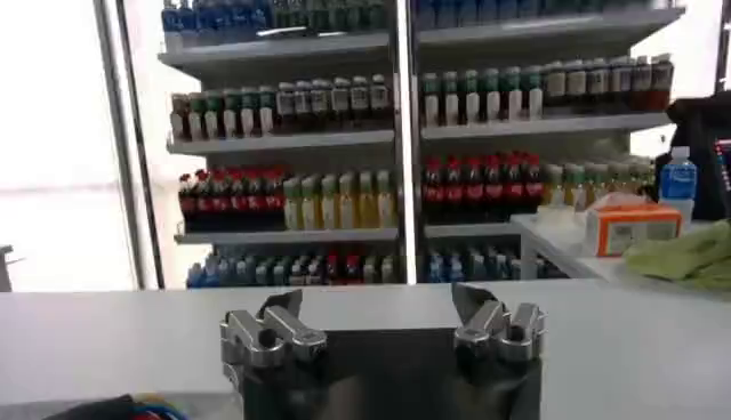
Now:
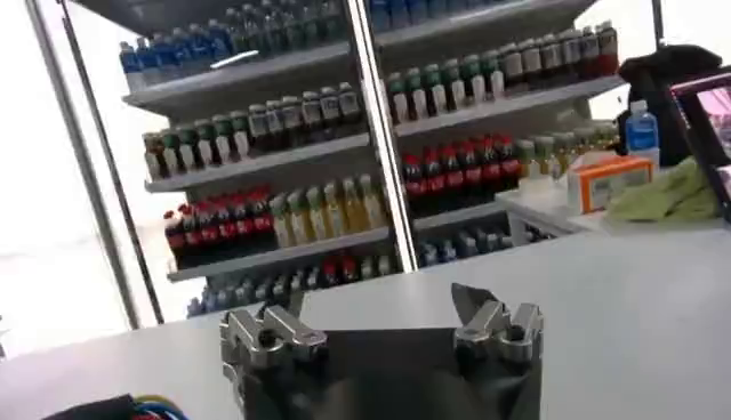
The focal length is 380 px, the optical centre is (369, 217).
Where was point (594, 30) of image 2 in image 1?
[650, 61]
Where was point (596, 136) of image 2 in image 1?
[631, 173]
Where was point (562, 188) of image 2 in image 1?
[581, 225]
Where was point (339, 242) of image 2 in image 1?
[346, 235]
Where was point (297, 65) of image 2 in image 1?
[334, 50]
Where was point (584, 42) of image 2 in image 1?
[636, 72]
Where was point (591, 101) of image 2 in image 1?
[632, 134]
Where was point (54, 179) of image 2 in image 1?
[84, 123]
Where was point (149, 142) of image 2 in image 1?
[177, 102]
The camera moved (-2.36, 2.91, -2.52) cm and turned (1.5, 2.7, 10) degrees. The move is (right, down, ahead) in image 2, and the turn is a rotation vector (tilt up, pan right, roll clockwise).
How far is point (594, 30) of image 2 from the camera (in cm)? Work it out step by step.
Same point in image 1: (650, 61)
Lens distortion: small
With the camera's turn undone = (650, 61) rotated by (-1.5, -2.7, -10) degrees = (592, 34)
Shift in y = 34 - 30 = 4 px, too small to triangulate
Depth ~ 137.2 cm
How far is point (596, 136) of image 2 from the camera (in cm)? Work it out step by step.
Same point in image 1: (631, 173)
Lens distortion: small
With the camera's turn undone = (631, 173) rotated by (-1.5, -2.7, -10) degrees = (594, 142)
Shift in y = 142 - 136 = 6 px, too small to triangulate
Depth ~ 140.1 cm
